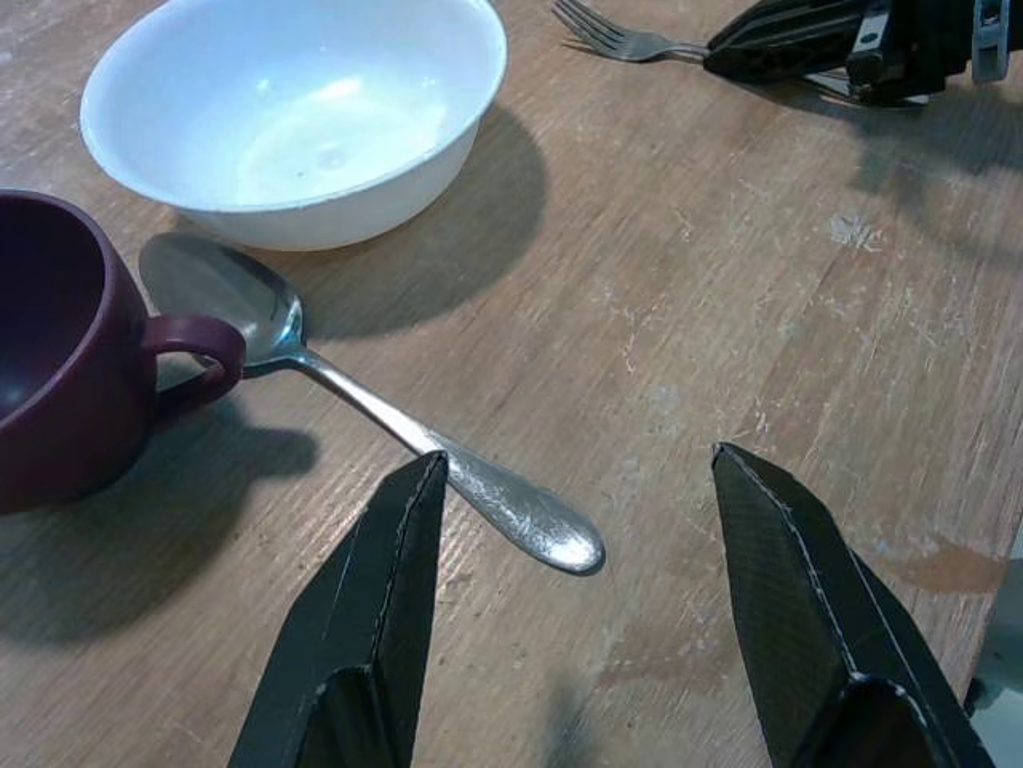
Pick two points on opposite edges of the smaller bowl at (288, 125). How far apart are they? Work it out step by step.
Real size ≈ 13.7 cm
Opposite edges: (82, 125), (477, 125)
Apparent size = 477 - 82 = 395 px
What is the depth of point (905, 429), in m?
0.21
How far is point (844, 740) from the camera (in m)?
0.07
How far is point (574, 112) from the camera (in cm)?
29.5
